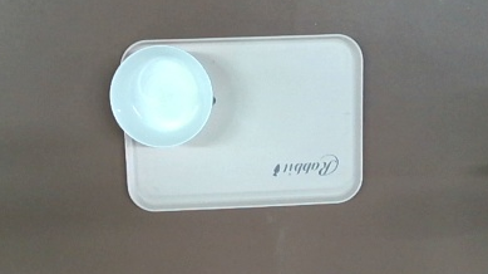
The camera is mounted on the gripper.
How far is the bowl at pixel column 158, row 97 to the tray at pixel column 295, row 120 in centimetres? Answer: Approx. 17.7cm.
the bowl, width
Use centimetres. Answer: Approx. 12.0cm.
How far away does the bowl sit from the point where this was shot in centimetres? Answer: Approx. 60.3cm.
